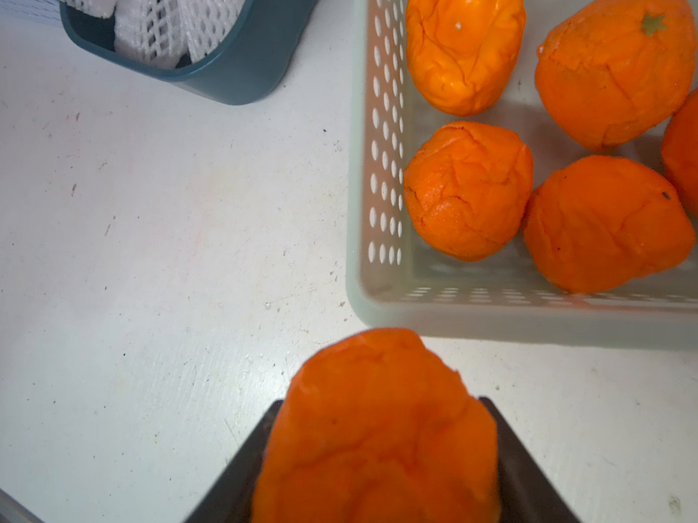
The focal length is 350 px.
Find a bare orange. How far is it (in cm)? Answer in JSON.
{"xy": [377, 437], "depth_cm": 6.2}
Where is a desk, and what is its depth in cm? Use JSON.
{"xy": [120, 232], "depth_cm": 28.7}
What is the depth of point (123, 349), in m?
0.270
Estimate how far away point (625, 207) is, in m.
0.146
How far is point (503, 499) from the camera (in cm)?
6.3
